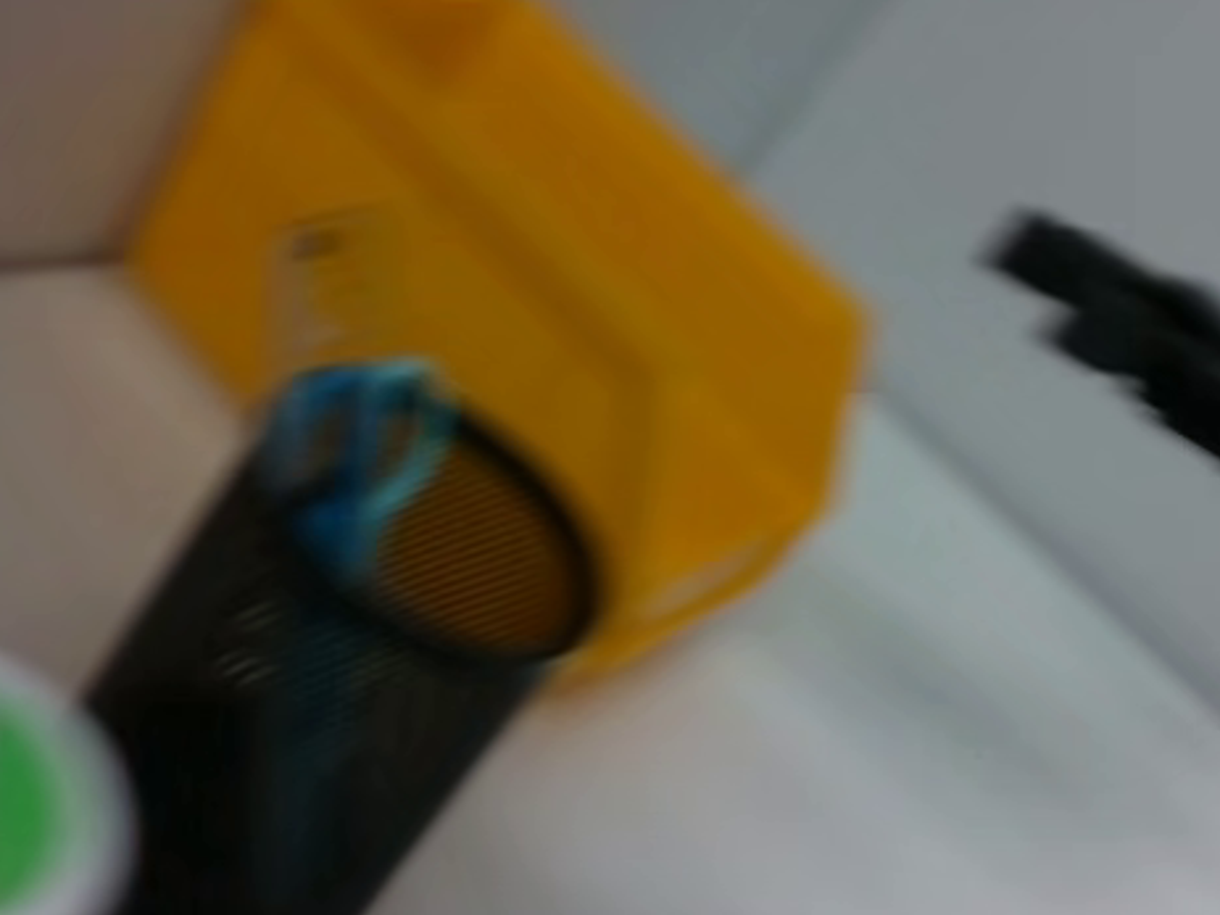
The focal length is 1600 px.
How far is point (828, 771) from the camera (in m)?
0.528
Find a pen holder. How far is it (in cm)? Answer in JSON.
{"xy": [312, 747], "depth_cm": 30.5}
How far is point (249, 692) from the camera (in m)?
0.305
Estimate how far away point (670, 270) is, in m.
0.551
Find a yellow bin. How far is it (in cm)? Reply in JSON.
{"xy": [523, 296], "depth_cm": 43.5}
